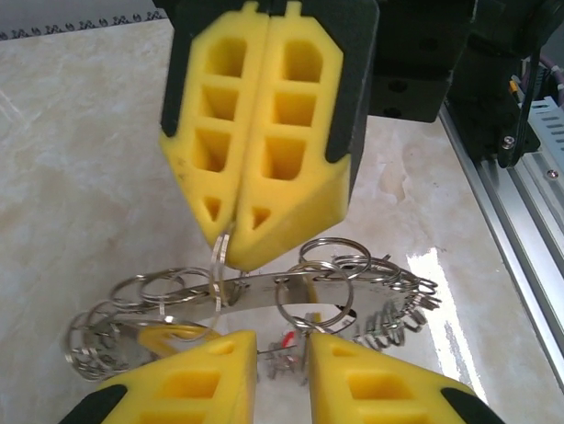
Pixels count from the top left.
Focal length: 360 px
distance the red tag at column 289, row 339 to pixel column 64, row 236	24.9 centimeters
pixel column 469, row 157 farther than pixel column 352, row 153 by	28.7 centimeters
pixel column 469, row 157 to pixel column 398, row 145 straight line	7.3 centimeters
distance between pixel column 130, row 269 and pixel column 352, row 153	30.4 centimeters
